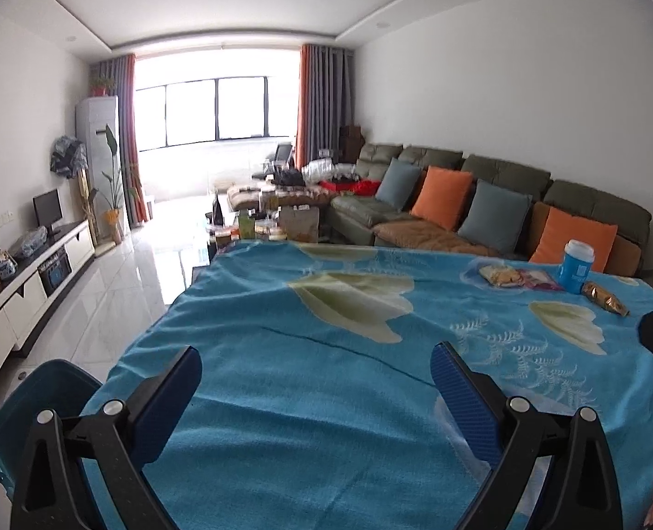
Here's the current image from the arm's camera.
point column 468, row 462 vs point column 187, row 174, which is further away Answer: I think point column 187, row 174.
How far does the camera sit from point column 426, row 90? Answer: It's 7.2 feet away.
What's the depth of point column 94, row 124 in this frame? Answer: It's 6.5 feet away.
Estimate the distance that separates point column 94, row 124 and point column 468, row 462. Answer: Best guess: 11.7 feet.
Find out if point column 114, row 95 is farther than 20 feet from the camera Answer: no
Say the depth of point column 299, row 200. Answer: Close to 7.5 feet.
